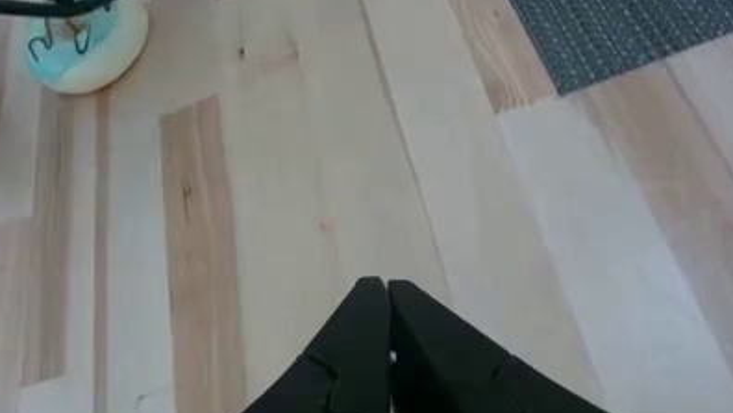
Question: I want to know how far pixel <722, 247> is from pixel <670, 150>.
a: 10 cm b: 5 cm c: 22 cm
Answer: b

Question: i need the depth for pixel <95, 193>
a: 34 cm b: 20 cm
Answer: a

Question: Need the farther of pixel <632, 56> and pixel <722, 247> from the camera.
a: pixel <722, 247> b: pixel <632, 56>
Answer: b

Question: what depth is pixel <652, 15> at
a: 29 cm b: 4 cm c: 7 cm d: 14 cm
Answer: a

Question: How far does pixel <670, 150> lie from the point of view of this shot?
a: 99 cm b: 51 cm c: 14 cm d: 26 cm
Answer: d

